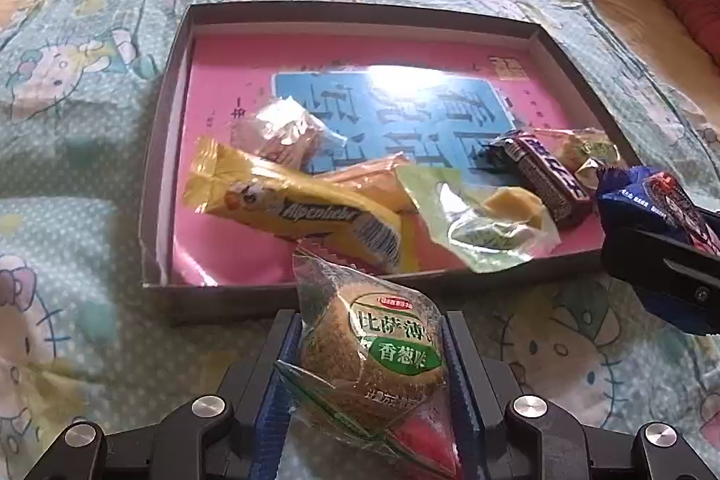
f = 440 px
Of the dark chocolate bar and the long yellow Alpenliebe pack, the one with the larger depth is the dark chocolate bar.
The long yellow Alpenliebe pack is roughly 3.0 cm across.
The Euclidean distance from the shallow grey-walled box seen at (163, 150) to the long yellow Alpenliebe pack seen at (298, 214) measures 9.2 cm.
